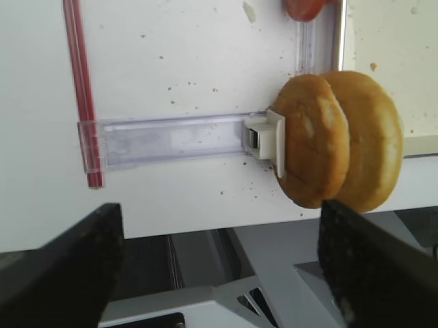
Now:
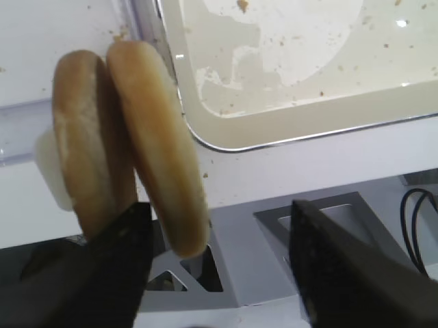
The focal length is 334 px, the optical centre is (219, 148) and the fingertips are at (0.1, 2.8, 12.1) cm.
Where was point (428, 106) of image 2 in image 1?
out of view
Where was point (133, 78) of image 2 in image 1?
[367, 83]
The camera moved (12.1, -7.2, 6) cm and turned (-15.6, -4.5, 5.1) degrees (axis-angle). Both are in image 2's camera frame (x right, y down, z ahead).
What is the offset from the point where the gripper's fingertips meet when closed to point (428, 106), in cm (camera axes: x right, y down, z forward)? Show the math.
Match in image 1: out of view, so can't triangulate
Depth ≈ 19.2 cm
Right of the camera ≈ 11.8 cm
Down from the camera ≈ -2.4 cm
Offset = (right, down, depth) - fingertips = (11.8, -2.4, 19.2) - (0.1, 2.8, 12.1) = (11.7, -5.2, 7.1) cm
Would closing now pinch that exact spot? no
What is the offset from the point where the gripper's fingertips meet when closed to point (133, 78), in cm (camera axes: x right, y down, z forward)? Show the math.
Match in image 1: (367, 83)
Lens distortion: small
With the camera's turn undone = (367, 83) rotated by (15.6, 4.5, -5.1) degrees = (406, -41)
Disparity in x = 406 - 133 = 273 px
Pixels from centre = 406 - 219 = 187 px
Depth = (focal length * move right - pixels from centre * move ahead) / disparity = (334 * 12.1 - 187 * 6) / 273 = (4041.4 - 1122) / 273 = 2919.4 / 273 = 10.7 cm
Right of the camera = (x - centre x) * depth / focal length = (133 - 219) * 10.7 / 334 = -2.8 cm
Down from the camera = (y - centre y) * depth / focal length = (78 - 148) * 10.7 / 334 = -2.2 cm
Offset = (right, down, depth) - fingertips = (-2.8, -2.2, 10.7) - (0.1, 2.8, 12.1) = (-2.9, -5.0, -1.4) cm
Would closing now pinch that exact spot? no
